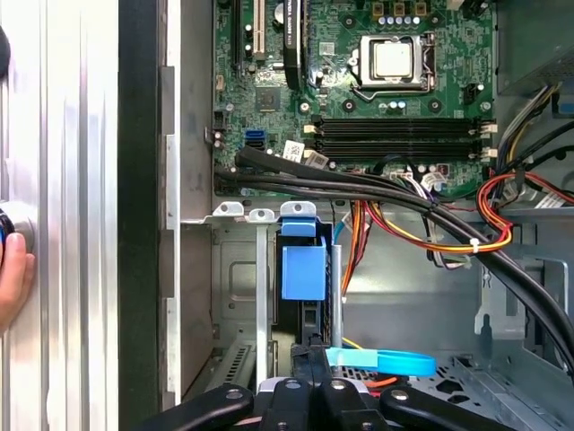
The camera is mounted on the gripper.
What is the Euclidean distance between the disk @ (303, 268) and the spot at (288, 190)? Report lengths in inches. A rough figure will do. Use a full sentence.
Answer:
The estimated distance from the spot at (288, 190) to the disk @ (303, 268) is 3 inches.
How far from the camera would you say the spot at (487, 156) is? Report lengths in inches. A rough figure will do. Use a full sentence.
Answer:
Seen from the camera, the spot at (487, 156) lies at a depth of 11 inches.
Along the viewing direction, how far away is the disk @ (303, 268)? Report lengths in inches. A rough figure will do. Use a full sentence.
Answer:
The disk @ (303, 268) lies at roughly 7 inches from the camera.
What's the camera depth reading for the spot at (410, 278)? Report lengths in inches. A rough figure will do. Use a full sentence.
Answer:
The spot at (410, 278) lies at roughly 13 inches from the camera.
